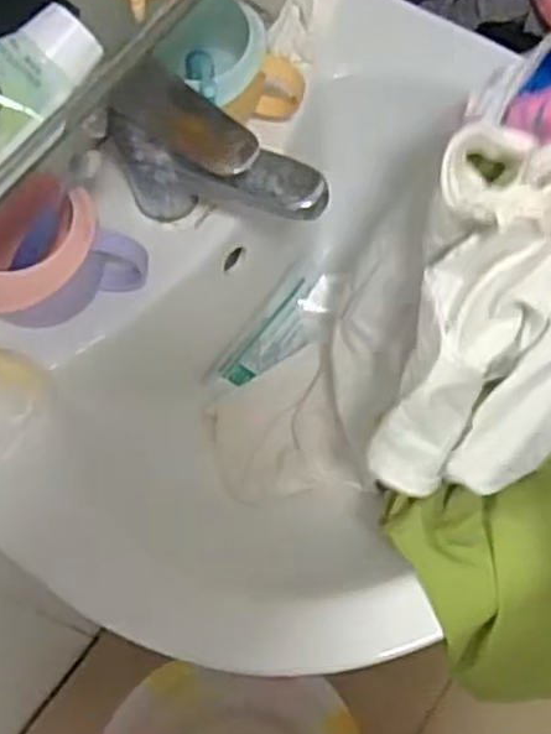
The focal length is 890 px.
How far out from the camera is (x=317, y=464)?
664mm

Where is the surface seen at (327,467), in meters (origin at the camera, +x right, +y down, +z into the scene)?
(0.040, 0.075, 0.662)

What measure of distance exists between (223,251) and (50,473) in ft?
0.643

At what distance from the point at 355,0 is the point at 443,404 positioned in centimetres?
38.6

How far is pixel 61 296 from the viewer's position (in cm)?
60.9

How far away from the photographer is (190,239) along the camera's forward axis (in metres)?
0.623

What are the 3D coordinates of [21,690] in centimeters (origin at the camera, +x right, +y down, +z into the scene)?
(-34.2, 44.0, 123.4)

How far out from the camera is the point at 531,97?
45.6 centimetres

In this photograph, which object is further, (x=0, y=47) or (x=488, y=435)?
(x=488, y=435)

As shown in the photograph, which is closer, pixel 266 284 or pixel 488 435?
pixel 488 435

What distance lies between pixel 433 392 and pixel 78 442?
0.790 ft

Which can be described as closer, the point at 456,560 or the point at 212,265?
the point at 456,560

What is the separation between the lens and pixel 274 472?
68.5 centimetres

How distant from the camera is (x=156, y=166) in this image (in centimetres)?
57.7

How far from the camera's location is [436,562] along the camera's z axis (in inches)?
20.71

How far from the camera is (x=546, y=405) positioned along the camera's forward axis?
471 millimetres

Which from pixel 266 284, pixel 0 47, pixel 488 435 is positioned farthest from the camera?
pixel 266 284

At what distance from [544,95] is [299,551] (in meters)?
0.362

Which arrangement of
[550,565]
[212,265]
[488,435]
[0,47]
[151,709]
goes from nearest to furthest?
[0,47]
[488,435]
[550,565]
[212,265]
[151,709]

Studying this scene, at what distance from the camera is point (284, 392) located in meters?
0.718

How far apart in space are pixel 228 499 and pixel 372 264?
20.8 centimetres

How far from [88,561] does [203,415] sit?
0.557 ft

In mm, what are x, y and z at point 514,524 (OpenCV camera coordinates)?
(144, 95, 522)
